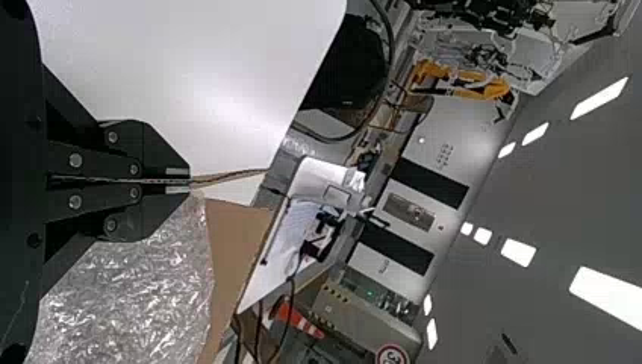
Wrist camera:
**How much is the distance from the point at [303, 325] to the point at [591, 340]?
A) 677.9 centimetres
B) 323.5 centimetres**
B) 323.5 centimetres

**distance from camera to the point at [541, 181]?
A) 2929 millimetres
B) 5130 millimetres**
B) 5130 millimetres

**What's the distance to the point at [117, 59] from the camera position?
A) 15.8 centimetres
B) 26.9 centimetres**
B) 26.9 centimetres

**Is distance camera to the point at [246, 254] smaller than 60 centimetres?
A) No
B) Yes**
B) Yes

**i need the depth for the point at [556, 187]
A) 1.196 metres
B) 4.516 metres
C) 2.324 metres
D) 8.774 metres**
B) 4.516 metres

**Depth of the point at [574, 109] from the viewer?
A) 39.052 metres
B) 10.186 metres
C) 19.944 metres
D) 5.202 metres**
D) 5.202 metres

